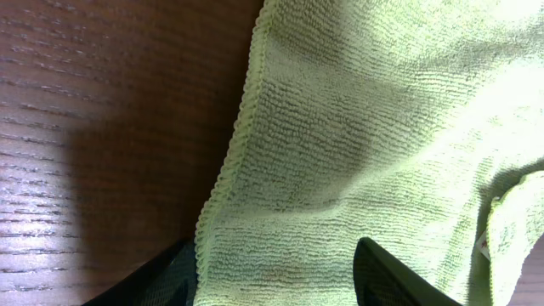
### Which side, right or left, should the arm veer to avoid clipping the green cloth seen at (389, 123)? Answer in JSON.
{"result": "left"}

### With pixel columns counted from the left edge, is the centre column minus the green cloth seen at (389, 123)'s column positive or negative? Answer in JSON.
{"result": "negative"}

